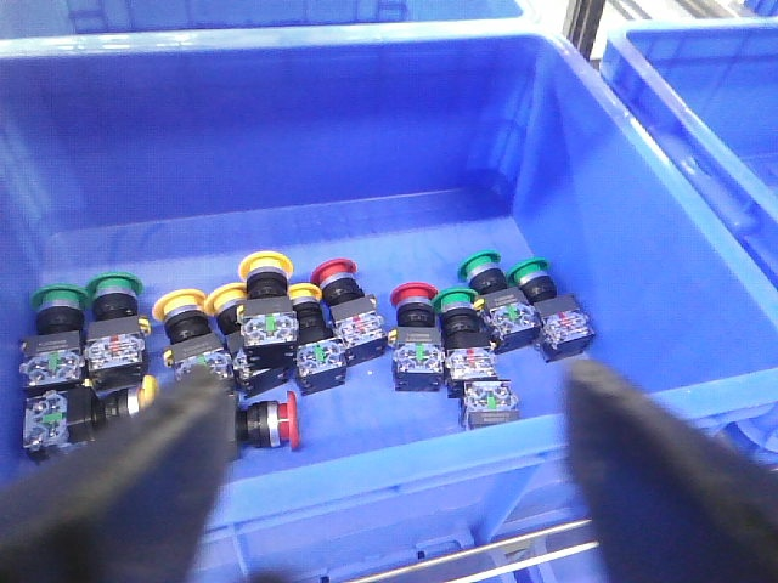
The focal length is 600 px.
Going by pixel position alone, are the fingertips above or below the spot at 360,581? above
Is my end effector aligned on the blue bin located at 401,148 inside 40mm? yes
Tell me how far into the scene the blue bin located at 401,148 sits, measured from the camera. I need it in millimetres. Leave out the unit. 516
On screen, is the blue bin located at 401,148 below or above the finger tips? above
